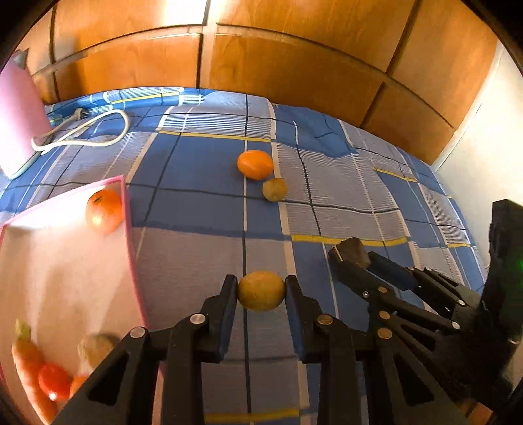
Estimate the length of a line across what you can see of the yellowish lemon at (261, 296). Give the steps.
Real size: about 2.4 cm
Edge pixels: (260, 270), (262, 311)
Apparent size = sqrt((262 - 260)^2 + (311 - 270)^2) = 41 px
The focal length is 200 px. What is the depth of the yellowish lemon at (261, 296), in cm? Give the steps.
Depth = focal length * real size / apparent size = 200 * 2.4 / 41 = 11.7 cm
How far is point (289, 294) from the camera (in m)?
0.101
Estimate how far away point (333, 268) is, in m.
0.180
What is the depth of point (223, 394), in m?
0.100
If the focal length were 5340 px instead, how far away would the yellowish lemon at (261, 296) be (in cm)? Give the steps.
Depth = focal length * real size / apparent size = 5340 * 2.4 / 41 = 312.6 cm
